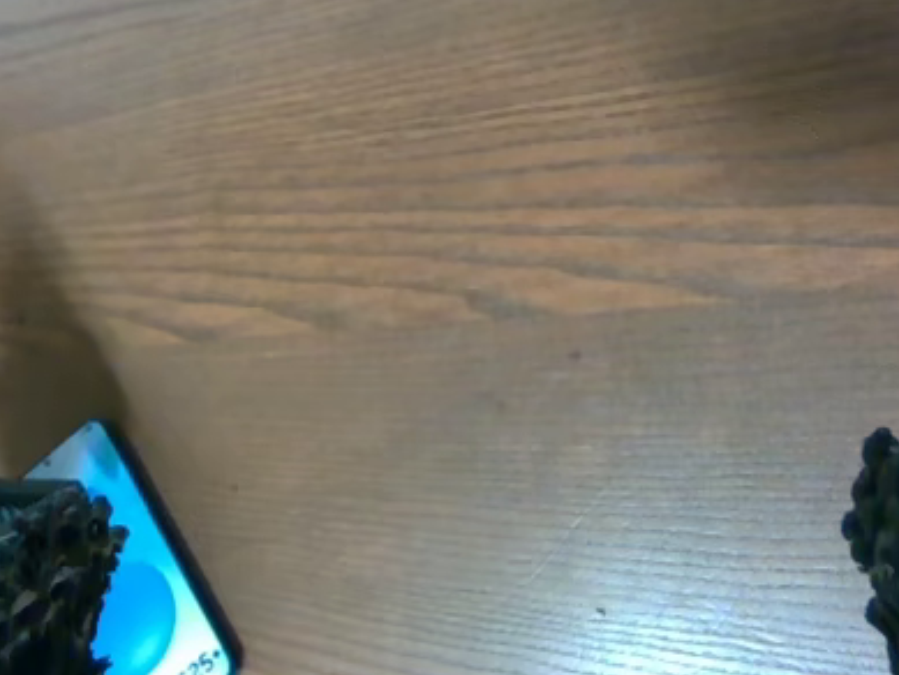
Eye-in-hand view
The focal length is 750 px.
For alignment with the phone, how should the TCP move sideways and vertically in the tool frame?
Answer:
left 13.5 cm; down 23.9 cm
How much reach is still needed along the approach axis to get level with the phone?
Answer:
17.3 cm
